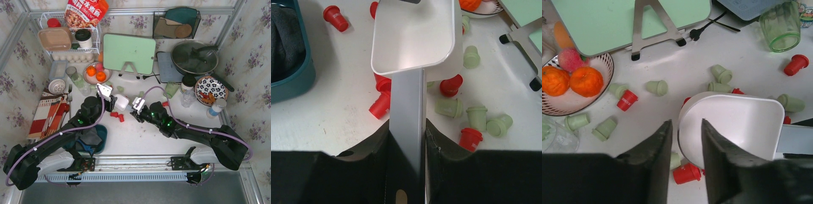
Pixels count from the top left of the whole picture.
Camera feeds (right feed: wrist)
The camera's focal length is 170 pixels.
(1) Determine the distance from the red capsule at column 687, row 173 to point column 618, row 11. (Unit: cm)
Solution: About 37.2 cm.
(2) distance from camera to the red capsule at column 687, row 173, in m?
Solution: Close to 0.274 m.
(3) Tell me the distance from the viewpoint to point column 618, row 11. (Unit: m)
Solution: Approximately 0.374 m.
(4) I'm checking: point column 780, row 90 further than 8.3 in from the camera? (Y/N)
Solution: Y
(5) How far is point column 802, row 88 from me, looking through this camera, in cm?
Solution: Somewhere near 35.5 cm.
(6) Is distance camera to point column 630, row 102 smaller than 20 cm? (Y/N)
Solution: N
